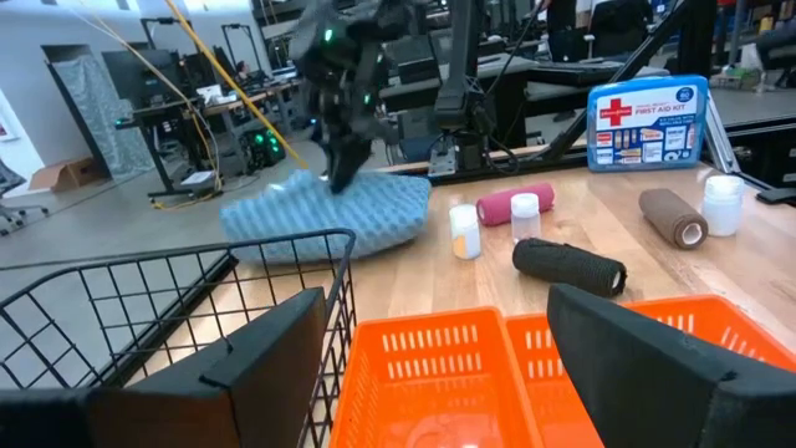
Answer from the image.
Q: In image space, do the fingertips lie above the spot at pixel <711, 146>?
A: No.
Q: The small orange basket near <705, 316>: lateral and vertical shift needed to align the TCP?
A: Right by 19.8 centimeters, down by 9.5 centimeters.
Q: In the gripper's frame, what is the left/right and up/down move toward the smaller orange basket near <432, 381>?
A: Right by 1.4 centimeters, down by 17.1 centimeters.
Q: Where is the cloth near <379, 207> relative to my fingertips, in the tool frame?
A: Left by 4.1 centimeters, down by 10.6 centimeters, forward by 43.3 centimeters.
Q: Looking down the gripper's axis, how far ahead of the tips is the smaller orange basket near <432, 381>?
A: 16.6 centimeters.
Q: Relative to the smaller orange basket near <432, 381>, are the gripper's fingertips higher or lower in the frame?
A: Higher.
